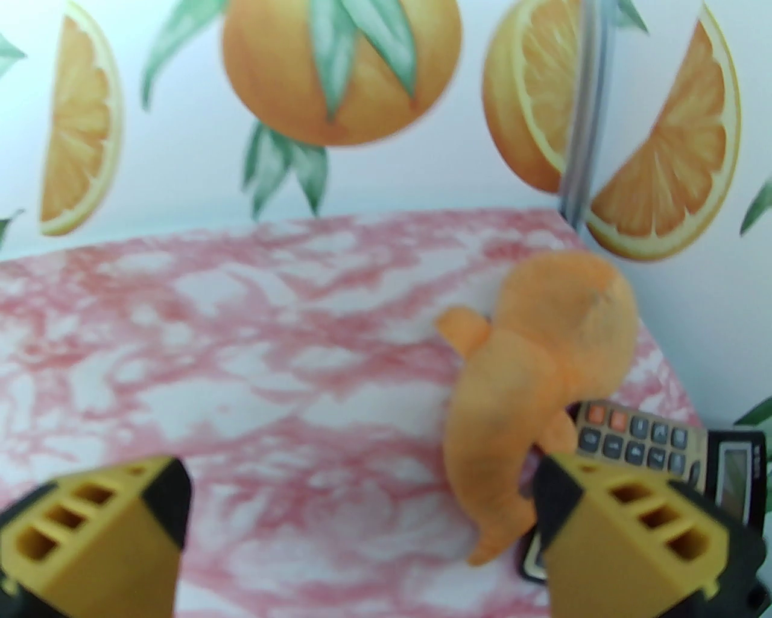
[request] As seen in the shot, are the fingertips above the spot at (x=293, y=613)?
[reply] Yes
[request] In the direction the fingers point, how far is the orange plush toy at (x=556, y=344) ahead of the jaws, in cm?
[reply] 12.3 centimeters
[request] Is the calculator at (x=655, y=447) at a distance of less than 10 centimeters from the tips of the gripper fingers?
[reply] No
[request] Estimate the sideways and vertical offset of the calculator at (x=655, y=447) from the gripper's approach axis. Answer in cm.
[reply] 20.0 centimeters to the right; 10.4 centimeters down
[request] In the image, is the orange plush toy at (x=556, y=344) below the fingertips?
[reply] No
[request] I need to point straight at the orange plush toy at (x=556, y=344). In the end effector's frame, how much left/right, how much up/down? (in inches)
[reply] 4.5 inches to the right; 1.7 inches down
